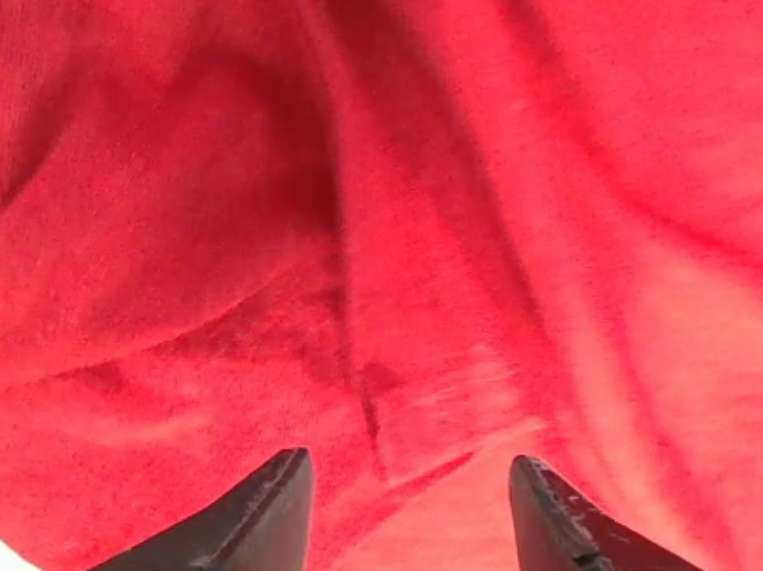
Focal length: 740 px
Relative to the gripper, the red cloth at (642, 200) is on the right.
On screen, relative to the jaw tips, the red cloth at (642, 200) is higher.
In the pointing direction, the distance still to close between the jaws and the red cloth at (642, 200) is 2.8 in.
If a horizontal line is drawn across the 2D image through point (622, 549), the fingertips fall above it.
